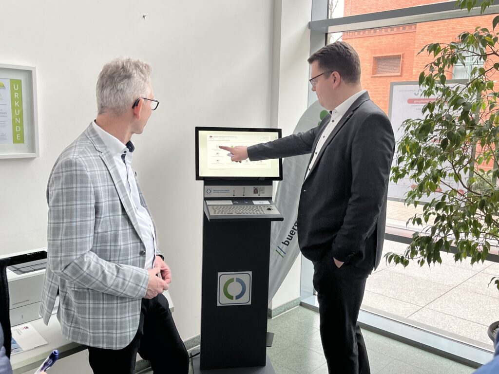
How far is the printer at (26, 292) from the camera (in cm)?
173.3
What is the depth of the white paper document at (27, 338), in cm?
166.8
